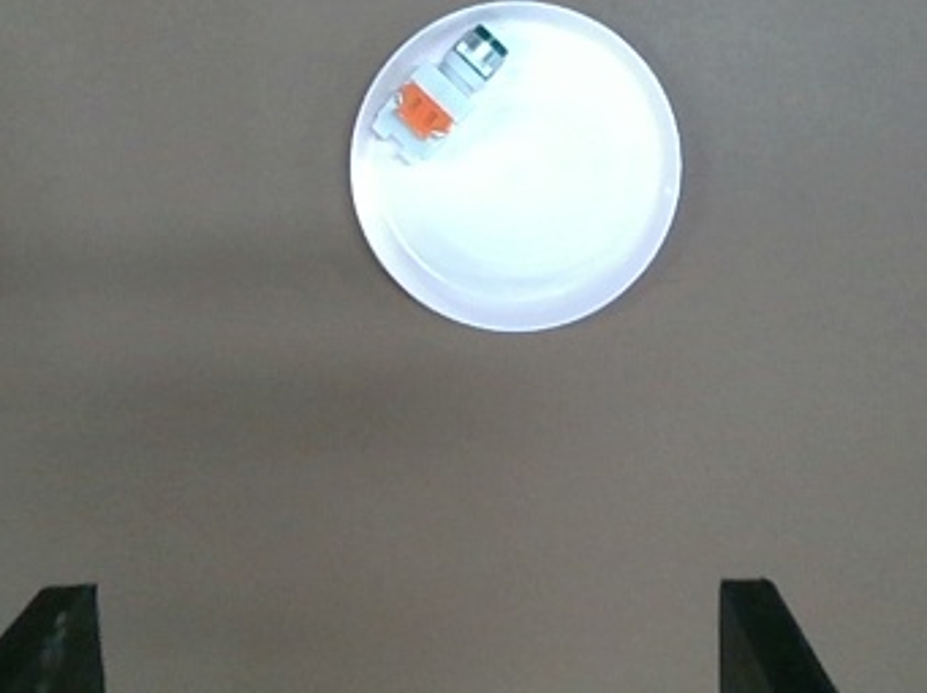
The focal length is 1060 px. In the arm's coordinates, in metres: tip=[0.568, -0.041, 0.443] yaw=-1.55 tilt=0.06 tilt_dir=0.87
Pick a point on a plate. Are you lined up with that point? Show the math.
Plate: at (558, 229)
Going straight down, the gripper lands at: (488, 263)
Offset right in the picture: about 0.040 m
Offset up in the picture: about 0.019 m
Picture right, in the arm's axes = (cos(yaw), sin(yaw)) = (cos(-1.55), sin(-1.55)) = (0.021, -1.000)
Picture up, in the arm's axes = (-sin(yaw), cos(yaw)) = (1.000, 0.021)
Move = offset right * picture right + offset up * picture up = 0.040 * (0.021, -1.000) + 0.019 * (1.000, 0.021) = (0.020, -0.040) m
New position = tip + move = (0.568, -0.041) + (0.020, -0.040) = (0.588, -0.081) m
Length of the move = sqrt(0.020^2 + (-0.040)^2) = 0.045 m
Lined up (within 0.02 m)? 0.045 >= 0.02, so no
